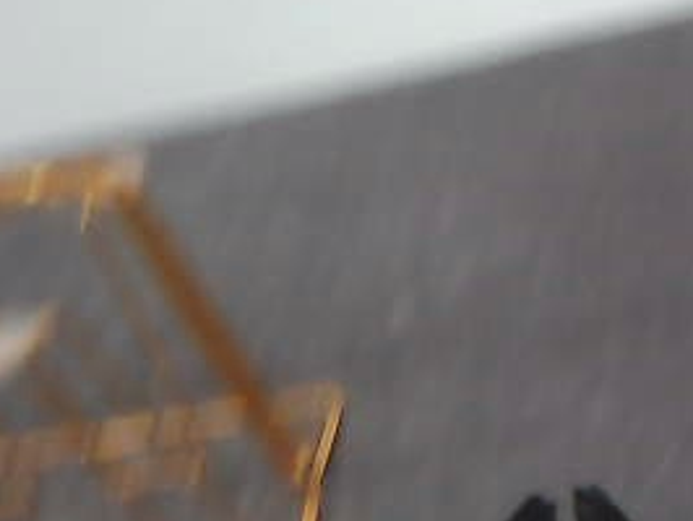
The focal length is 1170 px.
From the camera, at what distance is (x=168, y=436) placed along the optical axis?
0.565m

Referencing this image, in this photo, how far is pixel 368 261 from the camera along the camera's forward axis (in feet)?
2.053

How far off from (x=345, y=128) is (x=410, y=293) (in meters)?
0.205

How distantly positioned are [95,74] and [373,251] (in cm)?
31.3

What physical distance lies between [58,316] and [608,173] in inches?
12.31

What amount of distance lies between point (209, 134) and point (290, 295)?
0.234m

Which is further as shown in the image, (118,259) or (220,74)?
(220,74)

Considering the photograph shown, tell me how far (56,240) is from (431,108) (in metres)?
0.244

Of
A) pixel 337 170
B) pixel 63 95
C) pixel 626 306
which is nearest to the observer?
pixel 626 306

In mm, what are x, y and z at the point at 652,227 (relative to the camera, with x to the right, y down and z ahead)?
(148, -16, 560)

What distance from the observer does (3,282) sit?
75.1cm

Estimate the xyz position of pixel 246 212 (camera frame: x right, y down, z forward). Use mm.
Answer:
(-58, -29, 719)

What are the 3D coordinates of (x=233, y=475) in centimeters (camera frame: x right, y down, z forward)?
(-4.8, 9.3, 52.6)

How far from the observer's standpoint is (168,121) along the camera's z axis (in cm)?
86.5

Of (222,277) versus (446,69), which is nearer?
(222,277)

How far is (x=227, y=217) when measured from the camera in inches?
28.36

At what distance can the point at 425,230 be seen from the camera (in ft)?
2.075

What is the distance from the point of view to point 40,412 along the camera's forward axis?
0.620 m

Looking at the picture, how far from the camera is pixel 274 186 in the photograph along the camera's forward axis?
0.732 metres

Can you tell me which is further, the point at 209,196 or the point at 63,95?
the point at 63,95

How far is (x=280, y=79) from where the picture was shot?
32.67 inches

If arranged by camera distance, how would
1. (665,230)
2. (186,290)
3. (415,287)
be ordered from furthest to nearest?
(415,287) → (665,230) → (186,290)

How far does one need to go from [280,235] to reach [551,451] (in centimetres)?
26.2
